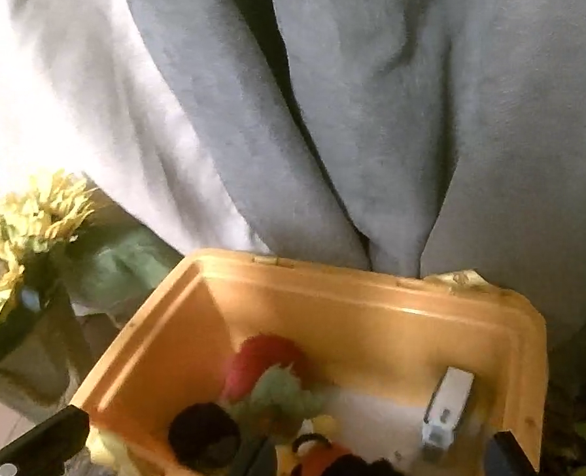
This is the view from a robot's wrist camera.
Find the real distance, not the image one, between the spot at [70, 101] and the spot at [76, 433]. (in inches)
approx. 10.7 in

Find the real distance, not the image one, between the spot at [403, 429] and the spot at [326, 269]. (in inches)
approx. 6.2 in

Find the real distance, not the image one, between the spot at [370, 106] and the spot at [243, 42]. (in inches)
approx. 3.1 in

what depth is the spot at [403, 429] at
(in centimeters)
approx. 31.0 cm

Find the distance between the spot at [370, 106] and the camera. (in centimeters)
approx. 21.6 cm

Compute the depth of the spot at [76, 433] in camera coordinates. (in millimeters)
approx. 123 mm

